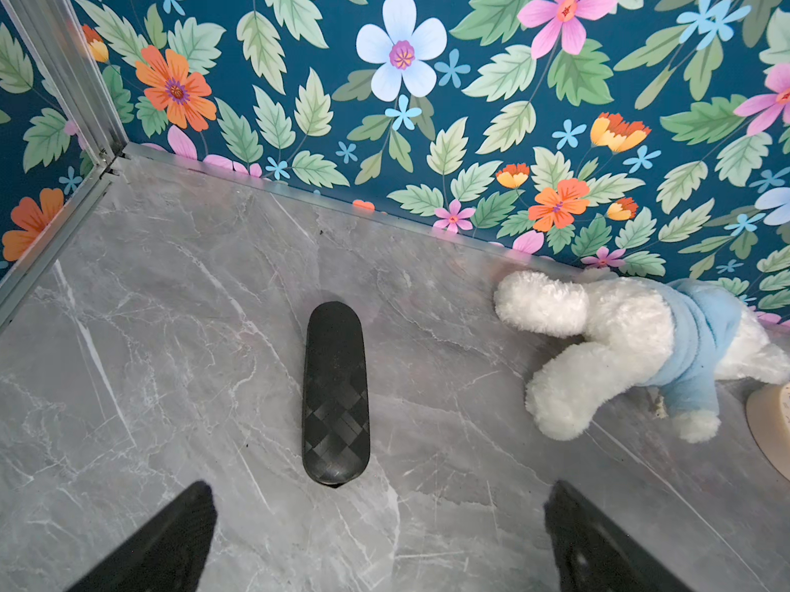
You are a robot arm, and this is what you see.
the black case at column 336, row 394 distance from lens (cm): 31
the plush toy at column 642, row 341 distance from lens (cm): 35
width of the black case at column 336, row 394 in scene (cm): 6
